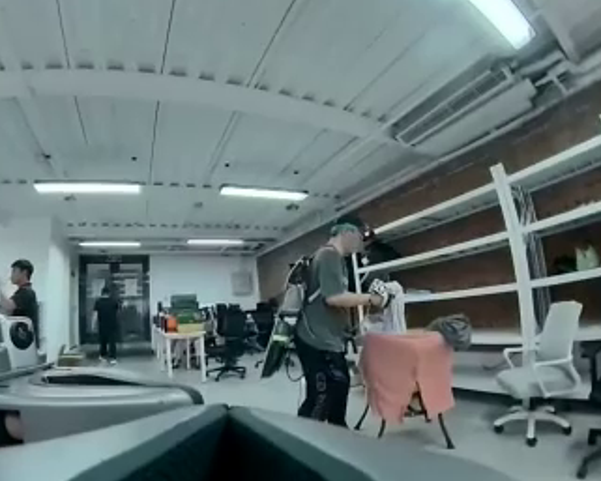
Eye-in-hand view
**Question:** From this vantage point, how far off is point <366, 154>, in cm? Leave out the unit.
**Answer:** 358.3

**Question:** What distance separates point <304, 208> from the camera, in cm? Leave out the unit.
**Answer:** 501.0

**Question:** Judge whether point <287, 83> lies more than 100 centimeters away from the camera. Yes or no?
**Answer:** Yes.

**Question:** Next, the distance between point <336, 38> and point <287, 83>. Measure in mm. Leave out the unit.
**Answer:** 553

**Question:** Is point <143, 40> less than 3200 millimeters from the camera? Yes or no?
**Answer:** Yes.

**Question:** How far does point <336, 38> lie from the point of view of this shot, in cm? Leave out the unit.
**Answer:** 183.2

